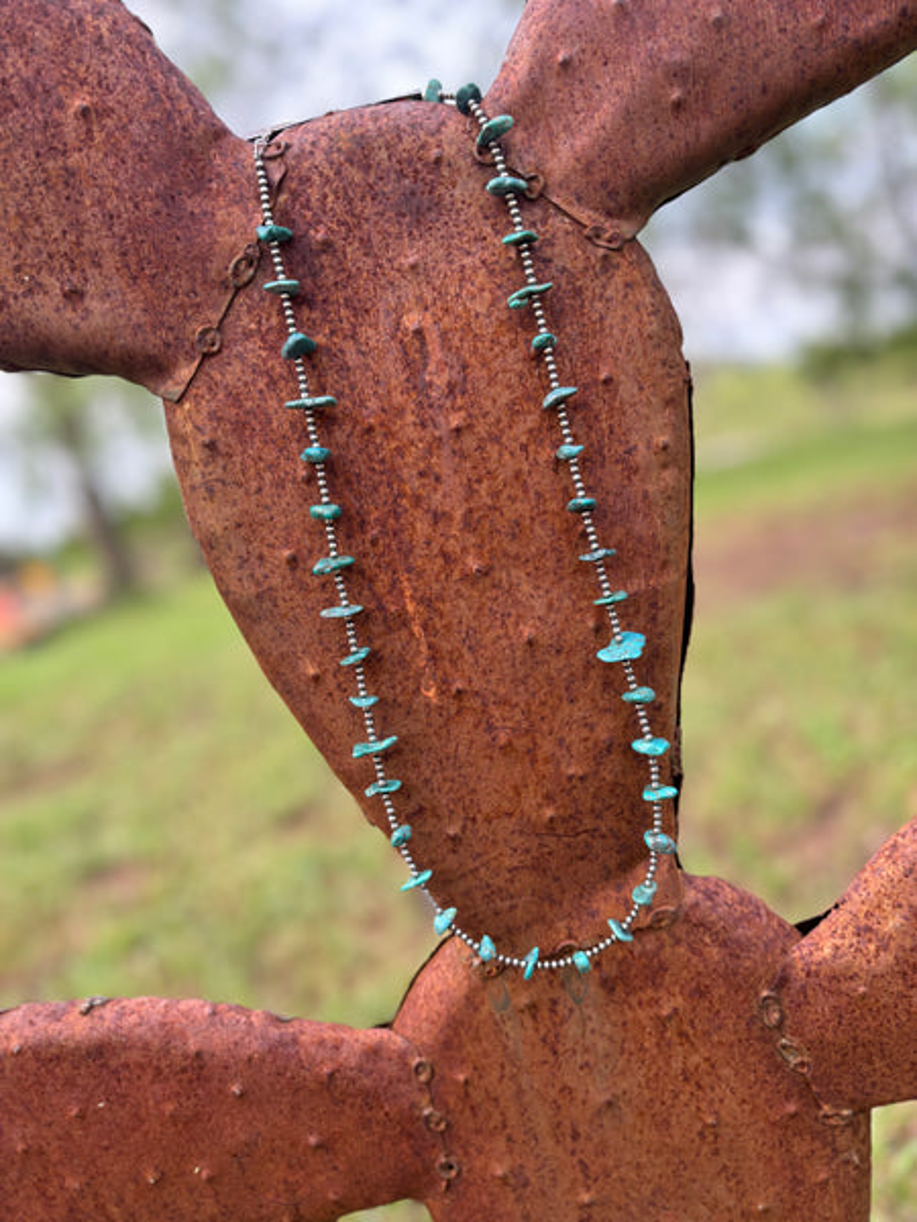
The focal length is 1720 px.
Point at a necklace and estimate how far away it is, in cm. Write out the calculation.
Pixel: (579, 504)
Endpoints: (426, 88), (555, 968)
Apparent size = √((555 - 426)² + (968 - 88)²) = 889 px
Physical size ≈ 30.0 cm
Depth = focal length · physical size / apparent size = 1720 · 30.0 / 889 = 58.0 cm
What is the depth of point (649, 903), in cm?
60.8
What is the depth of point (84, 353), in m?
0.584
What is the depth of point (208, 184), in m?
0.577
